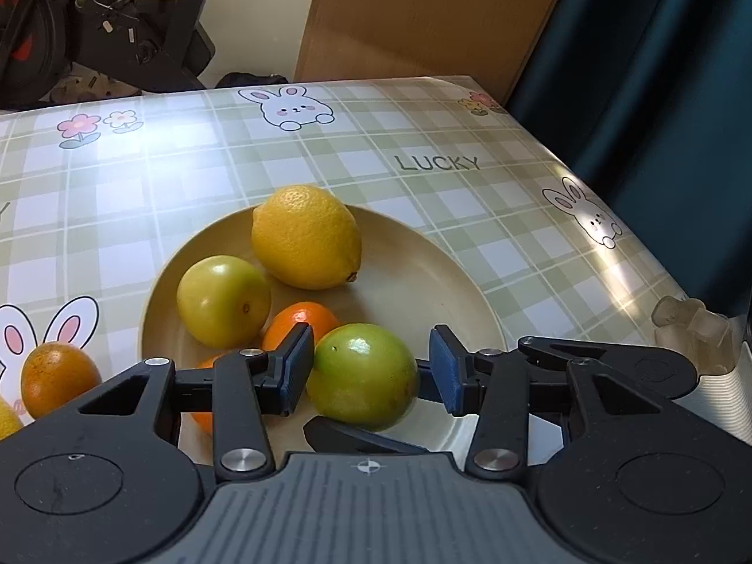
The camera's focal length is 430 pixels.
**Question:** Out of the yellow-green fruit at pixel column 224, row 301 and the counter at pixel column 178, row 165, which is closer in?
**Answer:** That's the yellow-green fruit.

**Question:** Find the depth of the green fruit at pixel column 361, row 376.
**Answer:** It's roughly 13.2 centimeters from the lens.

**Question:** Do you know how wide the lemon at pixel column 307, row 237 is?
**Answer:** I'd say 6.0 centimeters.

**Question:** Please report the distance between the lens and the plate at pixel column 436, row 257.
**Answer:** About 26.7 centimeters.

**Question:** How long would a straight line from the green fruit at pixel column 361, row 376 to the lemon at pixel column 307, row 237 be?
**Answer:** Close to 9.8 centimeters.

